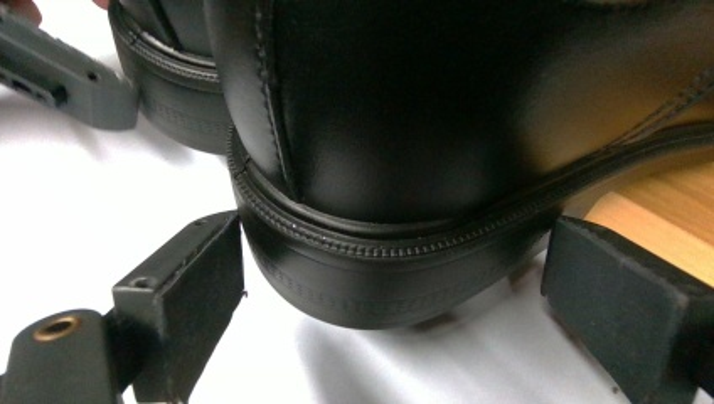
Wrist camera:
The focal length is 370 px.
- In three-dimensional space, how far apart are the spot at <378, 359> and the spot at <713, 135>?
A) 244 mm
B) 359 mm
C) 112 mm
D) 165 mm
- C
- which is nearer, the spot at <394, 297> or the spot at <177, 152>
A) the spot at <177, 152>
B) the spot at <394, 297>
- B
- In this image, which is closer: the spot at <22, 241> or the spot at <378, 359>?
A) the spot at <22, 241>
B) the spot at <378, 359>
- B
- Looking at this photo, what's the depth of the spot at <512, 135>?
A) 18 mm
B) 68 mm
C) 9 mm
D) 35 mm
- B
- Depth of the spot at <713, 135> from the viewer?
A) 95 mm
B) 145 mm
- A
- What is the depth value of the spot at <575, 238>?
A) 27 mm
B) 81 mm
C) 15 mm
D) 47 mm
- B
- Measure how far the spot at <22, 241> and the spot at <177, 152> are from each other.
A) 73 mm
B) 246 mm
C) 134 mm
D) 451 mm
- A
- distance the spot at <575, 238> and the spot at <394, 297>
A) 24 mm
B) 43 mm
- B
